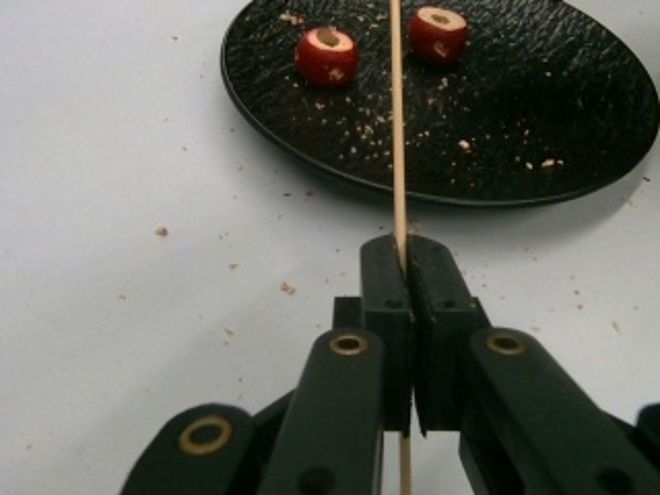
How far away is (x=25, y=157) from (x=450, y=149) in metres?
0.18

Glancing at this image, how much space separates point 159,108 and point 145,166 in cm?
4.1

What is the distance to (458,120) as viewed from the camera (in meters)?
0.21

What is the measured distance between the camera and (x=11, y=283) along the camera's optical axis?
0.16 meters

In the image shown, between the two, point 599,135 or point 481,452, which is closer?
point 481,452

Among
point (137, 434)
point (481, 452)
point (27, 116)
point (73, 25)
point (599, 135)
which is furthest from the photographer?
point (73, 25)

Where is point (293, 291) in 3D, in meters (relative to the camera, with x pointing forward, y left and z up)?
(0.158, 0.012, -0.016)

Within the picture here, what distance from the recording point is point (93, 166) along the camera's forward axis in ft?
0.64

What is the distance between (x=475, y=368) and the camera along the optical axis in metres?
0.07

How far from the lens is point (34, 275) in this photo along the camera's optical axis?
161mm

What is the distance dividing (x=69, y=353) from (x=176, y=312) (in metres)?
0.03

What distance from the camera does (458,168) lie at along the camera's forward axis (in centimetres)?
17.8

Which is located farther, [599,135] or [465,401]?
[599,135]

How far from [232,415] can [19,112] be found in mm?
219

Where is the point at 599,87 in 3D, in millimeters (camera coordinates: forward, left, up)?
(214, -134, 80)

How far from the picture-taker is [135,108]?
21.9cm

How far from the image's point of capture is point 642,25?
290mm
